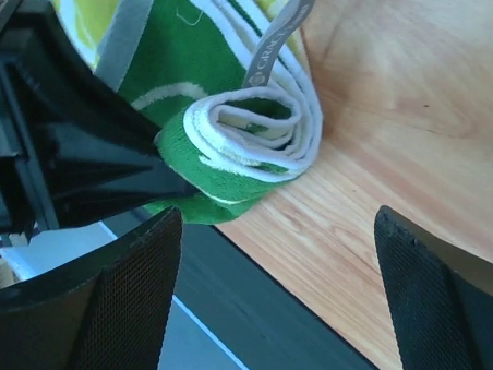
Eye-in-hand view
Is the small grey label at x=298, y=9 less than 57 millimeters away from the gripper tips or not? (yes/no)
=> no
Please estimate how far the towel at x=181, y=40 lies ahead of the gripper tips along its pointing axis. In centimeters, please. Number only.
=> 11.0
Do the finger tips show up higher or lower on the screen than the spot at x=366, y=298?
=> higher
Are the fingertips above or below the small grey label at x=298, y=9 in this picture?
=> below
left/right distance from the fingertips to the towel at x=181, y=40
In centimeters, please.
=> left by 5.2
